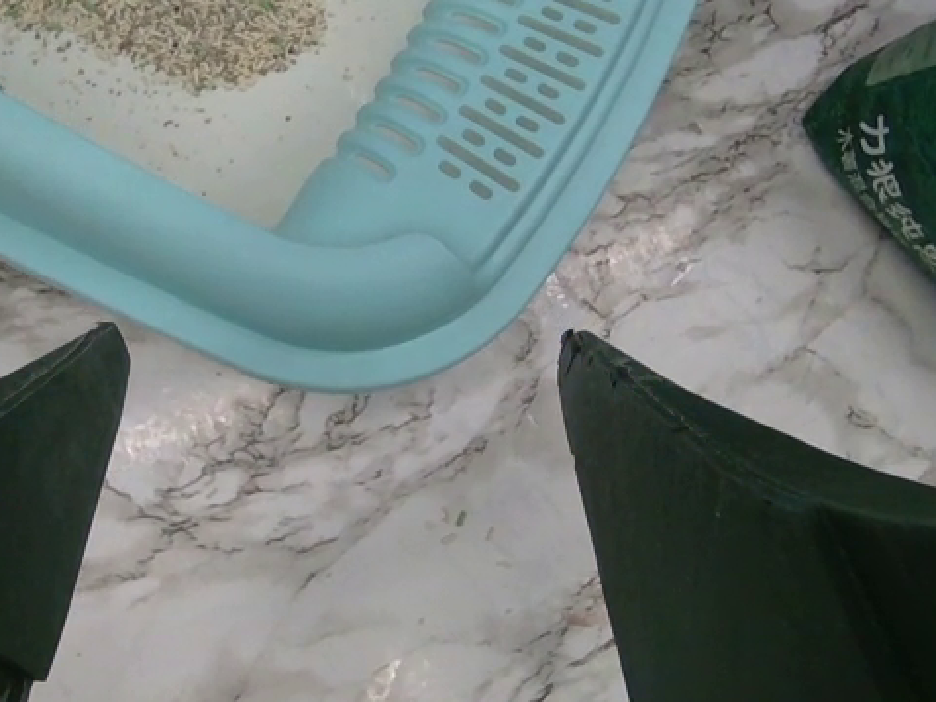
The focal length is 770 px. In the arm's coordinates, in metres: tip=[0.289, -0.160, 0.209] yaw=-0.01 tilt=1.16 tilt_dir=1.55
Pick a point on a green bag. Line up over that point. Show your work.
Green bag: pixel (901, 126)
Going straight down, the gripper lands at: (339, 401)
Gap right in the picture: about 0.232 m
Gap up in the picture: about 0.116 m
Picture right, in the arm's axes = (cos(yaw), sin(yaw)) = (cos(-0.01), sin(-0.01)) = (1.000, -0.010)
Picture up, in the arm's axes = (-sin(yaw), cos(yaw)) = (0.010, 1.000)
Move = gap right * picture right + gap up * picture up = 0.232 * (1.000, -0.010) + 0.116 * (0.010, 1.000) = (0.233, 0.114) m
Target = tip + move = (0.289, -0.160) + (0.233, 0.114) = (0.522, -0.046) m
Distance to move = sqrt(0.233^2 + 0.114^2) = 0.259 m
Already lined up (within 0.02 m)? 0.259 >= 0.02, so no
